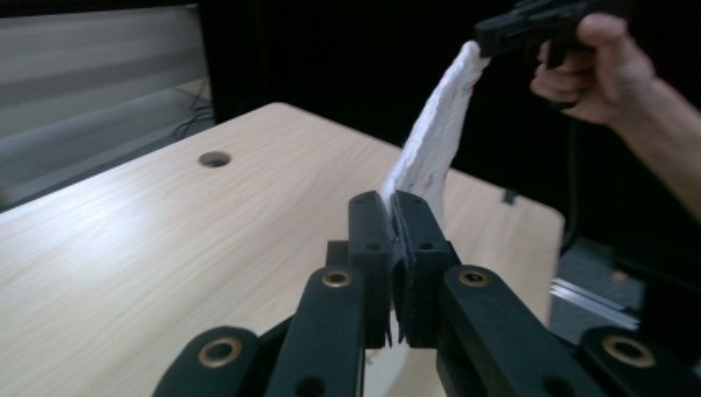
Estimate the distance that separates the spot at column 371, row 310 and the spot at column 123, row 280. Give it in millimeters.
390 mm
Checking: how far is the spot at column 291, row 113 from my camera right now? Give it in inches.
29.0 in
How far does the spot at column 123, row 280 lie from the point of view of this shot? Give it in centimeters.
37.6 cm
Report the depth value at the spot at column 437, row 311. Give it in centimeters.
7.6 cm
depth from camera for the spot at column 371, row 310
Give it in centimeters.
7.8 cm
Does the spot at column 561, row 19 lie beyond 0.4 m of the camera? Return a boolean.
false
